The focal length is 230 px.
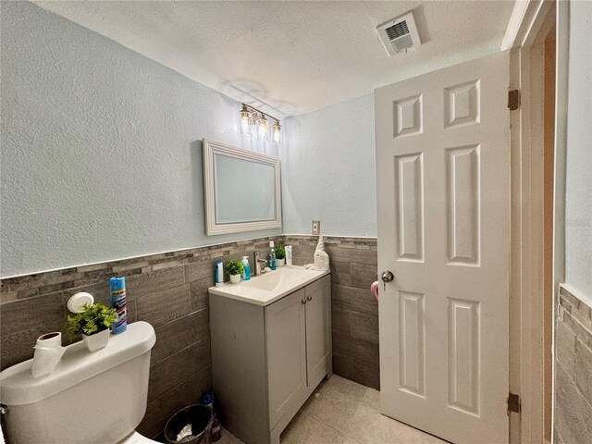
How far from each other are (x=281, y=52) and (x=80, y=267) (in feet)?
4.67

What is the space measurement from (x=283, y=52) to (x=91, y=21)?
2.82 ft

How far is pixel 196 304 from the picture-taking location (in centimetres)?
143

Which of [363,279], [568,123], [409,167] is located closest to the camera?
[568,123]

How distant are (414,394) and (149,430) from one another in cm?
147

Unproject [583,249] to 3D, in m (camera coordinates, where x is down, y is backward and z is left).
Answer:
(0.06, -0.55, -0.68)

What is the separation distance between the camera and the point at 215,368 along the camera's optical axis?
148 centimetres

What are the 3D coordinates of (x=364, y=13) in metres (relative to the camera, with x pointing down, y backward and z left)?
(-0.92, -1.03, -0.30)

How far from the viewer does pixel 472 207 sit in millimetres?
1191

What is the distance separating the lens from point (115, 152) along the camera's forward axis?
1.14 meters

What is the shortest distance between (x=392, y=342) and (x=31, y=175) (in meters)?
1.93

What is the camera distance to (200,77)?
1.45m

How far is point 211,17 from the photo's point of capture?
1.02 metres

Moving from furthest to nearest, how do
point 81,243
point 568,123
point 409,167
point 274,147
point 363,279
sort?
point 274,147, point 363,279, point 409,167, point 81,243, point 568,123

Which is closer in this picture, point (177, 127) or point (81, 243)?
point (81, 243)

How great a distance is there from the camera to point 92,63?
1070 mm

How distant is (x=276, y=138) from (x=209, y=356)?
1.67 m

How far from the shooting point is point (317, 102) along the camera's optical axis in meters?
1.82

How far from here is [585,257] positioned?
1.81 ft

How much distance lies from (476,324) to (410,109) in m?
1.20

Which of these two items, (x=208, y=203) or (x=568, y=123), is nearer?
(x=568, y=123)

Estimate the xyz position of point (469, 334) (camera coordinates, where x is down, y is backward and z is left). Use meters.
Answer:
(0.59, -1.23, -0.91)

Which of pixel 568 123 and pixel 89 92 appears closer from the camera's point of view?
pixel 568 123
